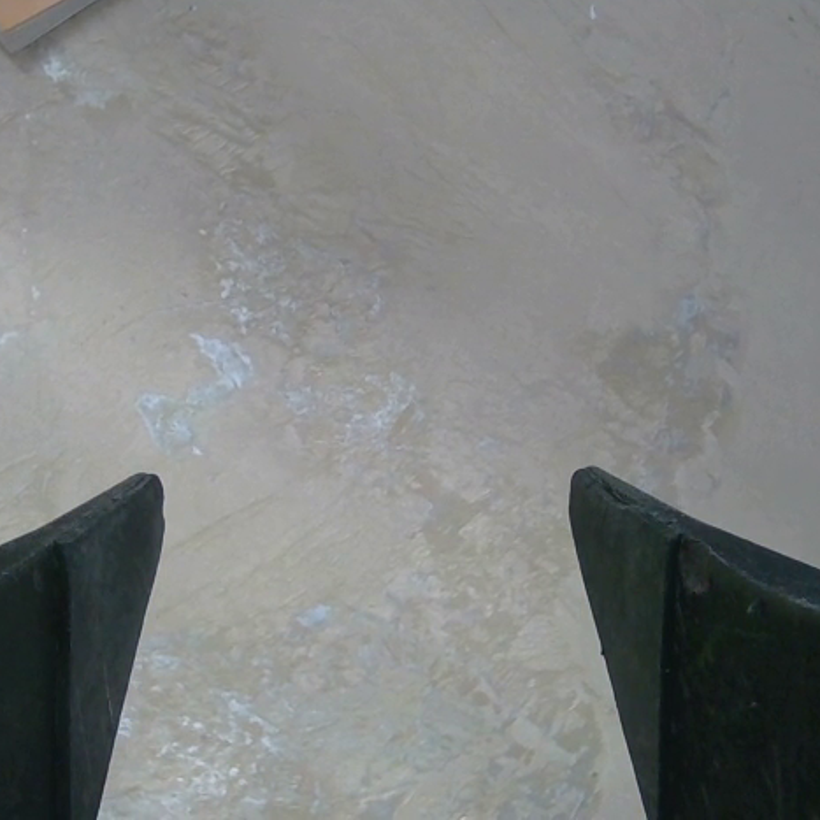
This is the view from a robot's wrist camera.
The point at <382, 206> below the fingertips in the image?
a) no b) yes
a)
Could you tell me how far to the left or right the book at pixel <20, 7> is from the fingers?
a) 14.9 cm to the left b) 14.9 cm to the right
a)
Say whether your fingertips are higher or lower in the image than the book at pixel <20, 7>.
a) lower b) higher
a)
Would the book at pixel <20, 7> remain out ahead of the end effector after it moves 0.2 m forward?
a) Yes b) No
a)
